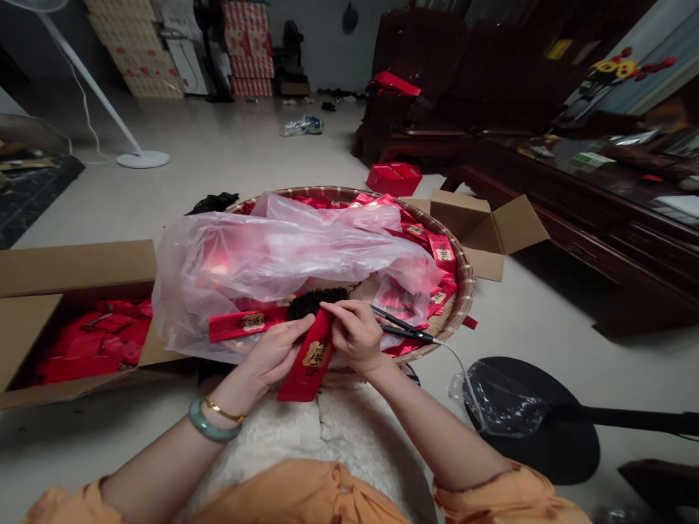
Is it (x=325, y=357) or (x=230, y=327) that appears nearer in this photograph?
(x=325, y=357)

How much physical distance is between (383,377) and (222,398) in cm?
19.5

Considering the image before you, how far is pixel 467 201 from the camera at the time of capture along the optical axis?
46.23 inches

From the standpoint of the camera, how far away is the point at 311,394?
28.7 cm

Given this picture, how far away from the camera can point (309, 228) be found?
14.16 inches

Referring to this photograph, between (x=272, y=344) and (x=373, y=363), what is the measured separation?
0.435ft

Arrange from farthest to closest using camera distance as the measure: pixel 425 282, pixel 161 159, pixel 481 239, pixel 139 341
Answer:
pixel 161 159
pixel 481 239
pixel 139 341
pixel 425 282

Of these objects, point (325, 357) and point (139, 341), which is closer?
point (325, 357)

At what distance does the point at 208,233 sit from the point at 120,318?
58.4 cm

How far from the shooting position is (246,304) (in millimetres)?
453

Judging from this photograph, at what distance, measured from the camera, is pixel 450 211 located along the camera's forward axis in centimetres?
112.3

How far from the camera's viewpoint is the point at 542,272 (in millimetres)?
1277

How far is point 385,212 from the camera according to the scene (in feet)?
1.874

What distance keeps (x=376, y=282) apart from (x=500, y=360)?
0.721 m

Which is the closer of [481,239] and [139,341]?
[139,341]

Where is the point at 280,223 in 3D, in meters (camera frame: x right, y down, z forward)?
(-0.101, -0.074, 0.321)

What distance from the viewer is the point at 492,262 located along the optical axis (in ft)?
2.909

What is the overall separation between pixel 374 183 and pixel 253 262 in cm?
149.6

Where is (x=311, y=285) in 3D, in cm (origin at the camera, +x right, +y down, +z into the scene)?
(-8.5, 7.0, 49.2)

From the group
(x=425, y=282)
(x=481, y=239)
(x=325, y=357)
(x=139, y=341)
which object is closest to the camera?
(x=325, y=357)

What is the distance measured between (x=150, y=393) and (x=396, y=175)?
6.128 feet

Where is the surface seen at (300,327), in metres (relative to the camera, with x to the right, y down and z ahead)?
(-0.064, 0.111, 0.289)

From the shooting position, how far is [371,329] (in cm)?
28.5
